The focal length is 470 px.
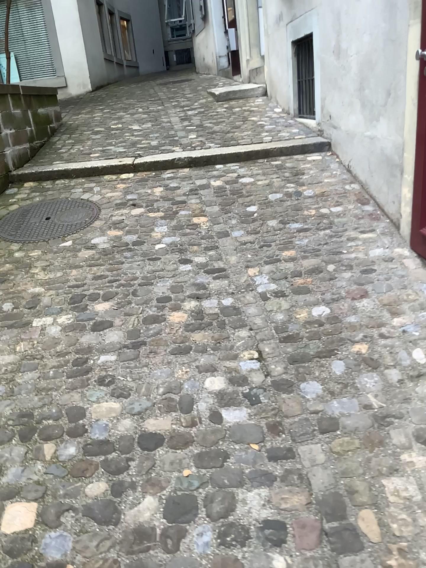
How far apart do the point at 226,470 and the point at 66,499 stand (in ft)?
1.72

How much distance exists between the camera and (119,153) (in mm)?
4316

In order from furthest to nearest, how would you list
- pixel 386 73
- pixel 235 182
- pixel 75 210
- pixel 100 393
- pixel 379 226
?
1. pixel 235 182
2. pixel 75 210
3. pixel 379 226
4. pixel 386 73
5. pixel 100 393

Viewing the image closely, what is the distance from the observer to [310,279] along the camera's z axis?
2.47 metres

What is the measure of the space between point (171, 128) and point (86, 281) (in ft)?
9.44

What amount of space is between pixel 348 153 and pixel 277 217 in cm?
93

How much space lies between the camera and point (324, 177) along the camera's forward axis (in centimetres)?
360

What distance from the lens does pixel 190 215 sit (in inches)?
127

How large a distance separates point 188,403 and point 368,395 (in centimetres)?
68

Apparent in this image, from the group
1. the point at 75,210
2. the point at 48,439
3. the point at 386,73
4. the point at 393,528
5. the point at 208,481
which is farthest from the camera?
the point at 75,210

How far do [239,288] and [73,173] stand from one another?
228 centimetres

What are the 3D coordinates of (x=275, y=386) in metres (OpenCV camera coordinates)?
(0.25, 0.43, 1.88)

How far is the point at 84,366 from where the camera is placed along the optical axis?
2.01 metres

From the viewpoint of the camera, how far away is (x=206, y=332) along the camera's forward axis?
2176 mm

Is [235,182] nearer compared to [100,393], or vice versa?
[100,393]

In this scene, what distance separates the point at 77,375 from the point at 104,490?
559mm

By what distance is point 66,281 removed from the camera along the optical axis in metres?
2.60

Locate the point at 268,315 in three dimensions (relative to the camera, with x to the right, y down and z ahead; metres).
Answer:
(0.27, 0.18, 2.26)

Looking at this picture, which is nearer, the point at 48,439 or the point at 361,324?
the point at 48,439

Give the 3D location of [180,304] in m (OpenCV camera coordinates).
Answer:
(-0.16, 0.13, 2.37)

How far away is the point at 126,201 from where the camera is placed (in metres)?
3.49

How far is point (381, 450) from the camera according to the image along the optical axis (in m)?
1.59

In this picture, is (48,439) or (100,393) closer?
(48,439)
